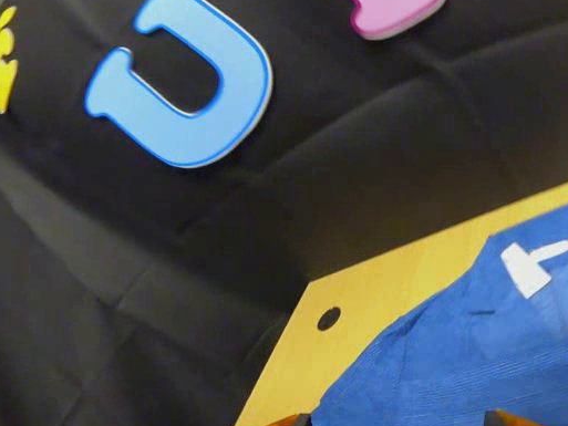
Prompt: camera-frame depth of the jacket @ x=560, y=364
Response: Roughly 8.2 in.

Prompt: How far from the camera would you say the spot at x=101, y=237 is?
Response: Roughly 32.3 in.

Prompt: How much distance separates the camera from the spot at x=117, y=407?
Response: Roughly 30.5 in.

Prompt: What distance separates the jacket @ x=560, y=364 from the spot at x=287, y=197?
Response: Roughly 19.5 in.

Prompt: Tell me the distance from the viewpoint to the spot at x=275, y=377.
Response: Roughly 22.6 in.

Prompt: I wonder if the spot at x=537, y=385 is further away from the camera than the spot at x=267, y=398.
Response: No.

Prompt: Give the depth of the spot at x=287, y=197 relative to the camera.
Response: Roughly 24.0 in.

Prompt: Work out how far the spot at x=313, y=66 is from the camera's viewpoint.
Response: Roughly 17.3 in.

